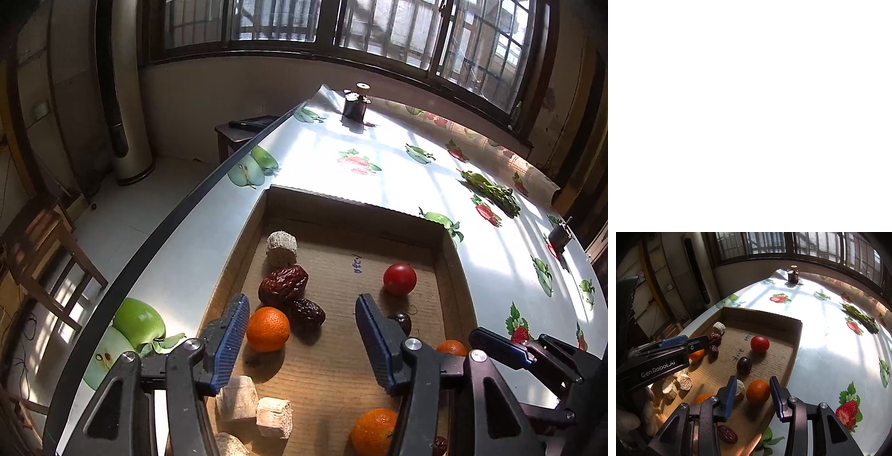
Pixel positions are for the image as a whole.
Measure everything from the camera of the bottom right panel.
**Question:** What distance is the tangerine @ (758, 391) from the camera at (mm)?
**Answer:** Approx. 110 millimeters

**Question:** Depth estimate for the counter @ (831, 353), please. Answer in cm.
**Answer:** Approx. 16.4 centimeters

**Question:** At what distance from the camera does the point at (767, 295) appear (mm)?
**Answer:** Approx. 347 millimeters

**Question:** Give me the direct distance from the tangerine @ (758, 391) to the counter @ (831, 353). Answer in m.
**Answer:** Approx. 0.163 meters

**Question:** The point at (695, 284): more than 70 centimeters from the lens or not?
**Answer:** Yes

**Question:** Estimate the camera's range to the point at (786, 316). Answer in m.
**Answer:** Approx. 0.187 meters

